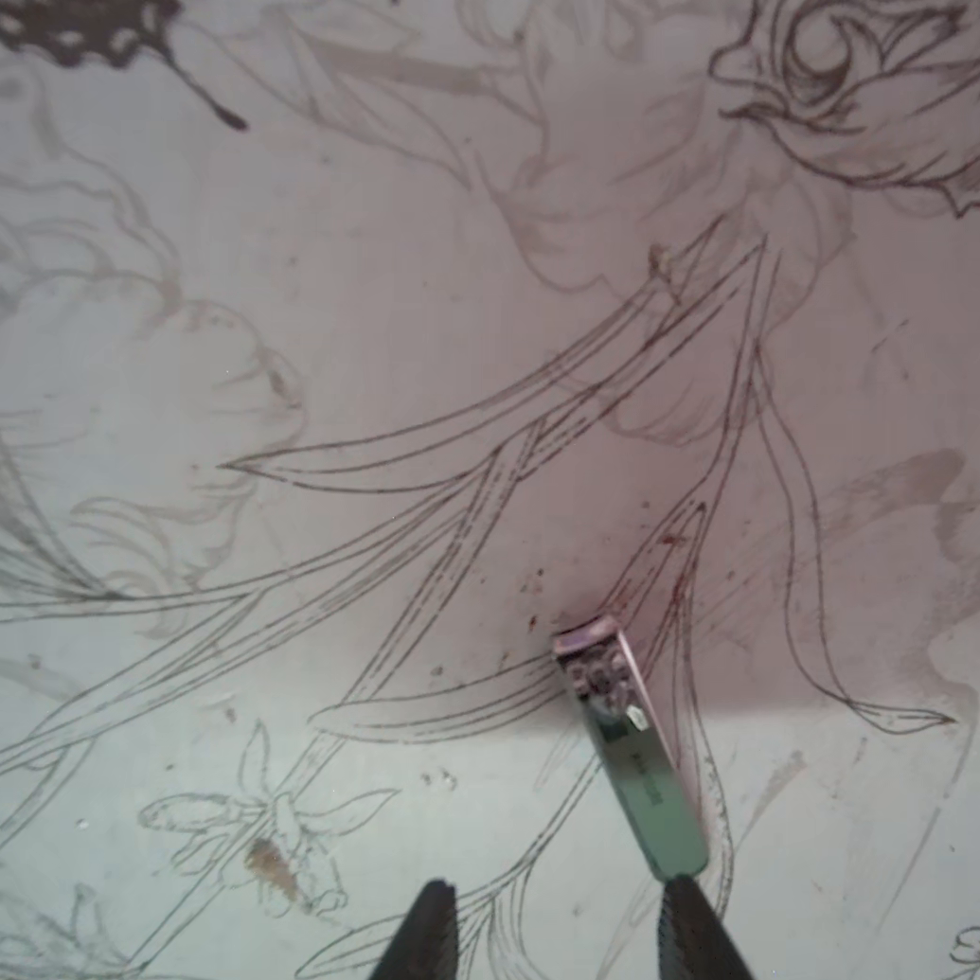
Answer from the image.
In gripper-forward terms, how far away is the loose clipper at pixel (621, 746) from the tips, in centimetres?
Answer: 2.9
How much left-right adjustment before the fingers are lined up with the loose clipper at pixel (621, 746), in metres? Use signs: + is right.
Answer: +0.011
